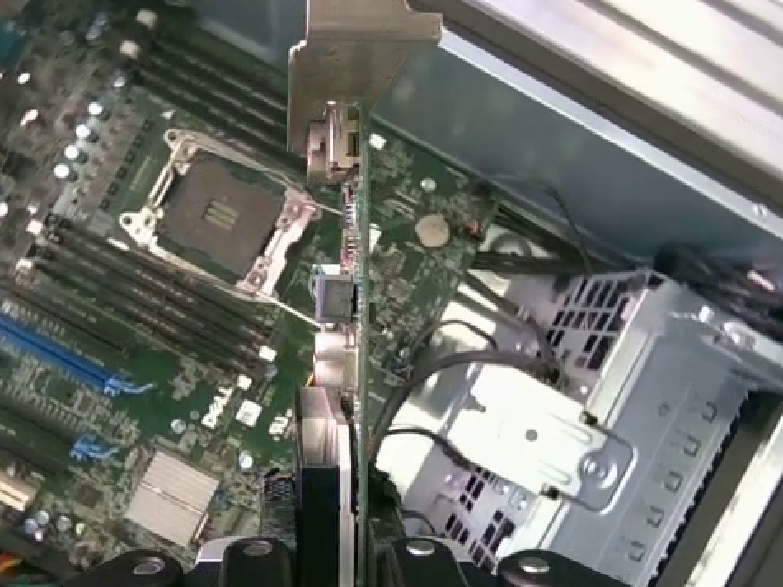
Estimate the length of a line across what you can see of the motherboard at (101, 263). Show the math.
Physical size ≈ 31.8 cm
Edges: (38, 544), (160, 1)
Apparent size = sqrt((160 - 38)^2 + (544 - 1)^2) = 557 px
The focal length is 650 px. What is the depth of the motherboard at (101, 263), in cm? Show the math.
Distance from the camera = focal length * physical size / apparent size = 650 * 31.8 / 557 = 37.1 cm
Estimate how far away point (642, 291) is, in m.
0.31
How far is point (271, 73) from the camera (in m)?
0.38
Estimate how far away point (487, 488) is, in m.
0.36
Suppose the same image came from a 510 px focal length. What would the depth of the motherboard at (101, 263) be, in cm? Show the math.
Distance from the camera = focal length * physical size / apparent size = 510 * 31.8 / 557 = 29.1 cm
